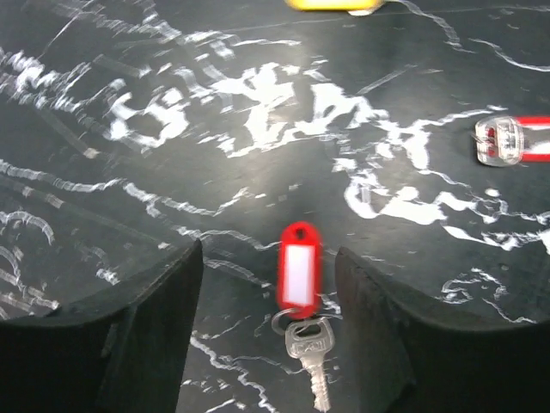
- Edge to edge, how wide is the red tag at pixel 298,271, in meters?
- 0.023 meters
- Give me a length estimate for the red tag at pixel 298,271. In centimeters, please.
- 5.1 centimeters
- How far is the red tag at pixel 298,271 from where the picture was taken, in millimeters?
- 171 millimeters
